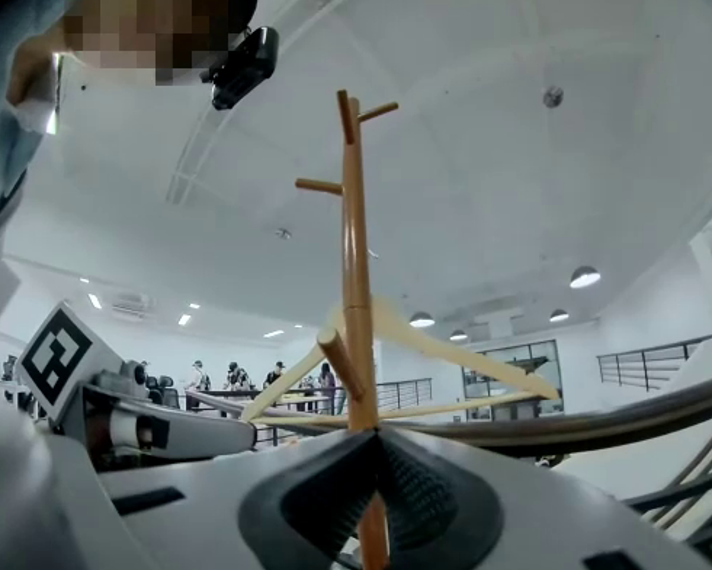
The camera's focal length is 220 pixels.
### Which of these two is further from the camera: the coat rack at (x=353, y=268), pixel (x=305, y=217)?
pixel (x=305, y=217)

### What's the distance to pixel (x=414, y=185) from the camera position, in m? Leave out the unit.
2.56

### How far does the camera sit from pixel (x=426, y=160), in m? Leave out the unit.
2.28

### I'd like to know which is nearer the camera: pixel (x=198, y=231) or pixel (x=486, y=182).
pixel (x=486, y=182)

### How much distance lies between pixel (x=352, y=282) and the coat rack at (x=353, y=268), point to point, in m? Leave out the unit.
0.02

